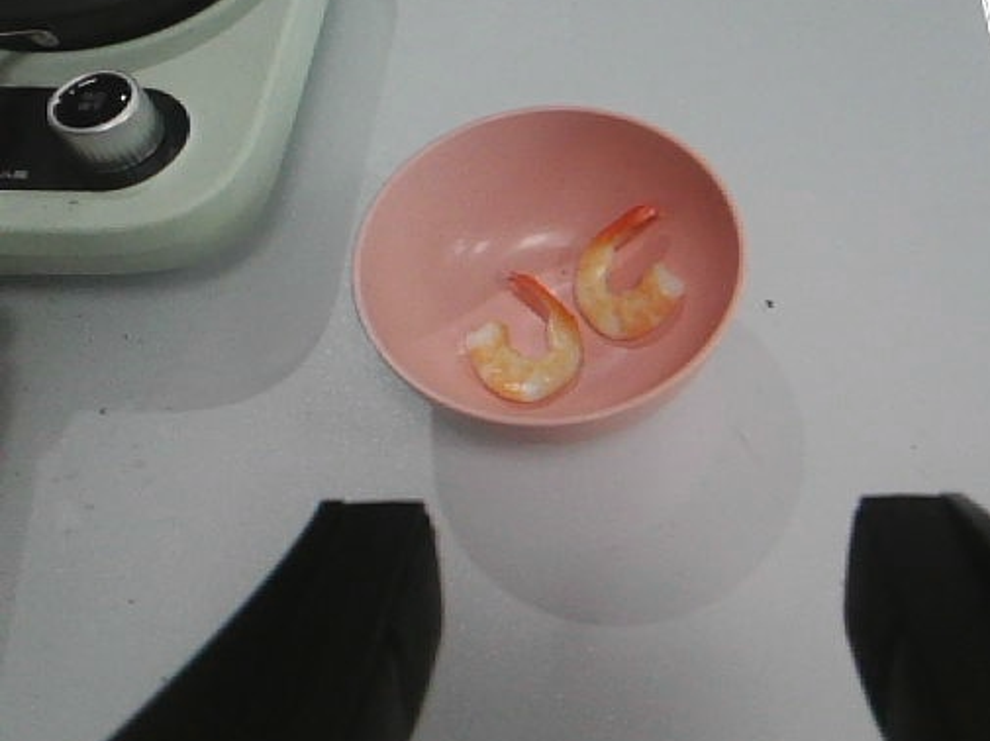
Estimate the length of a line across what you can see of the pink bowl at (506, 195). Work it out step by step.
Actual size ≈ 13.2 cm
Opposite edges: (353, 268), (742, 268)
Size in pixels = 742 - 353 = 389 px
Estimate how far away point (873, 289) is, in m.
0.391
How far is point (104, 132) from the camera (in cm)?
33.8
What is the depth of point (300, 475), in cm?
35.2
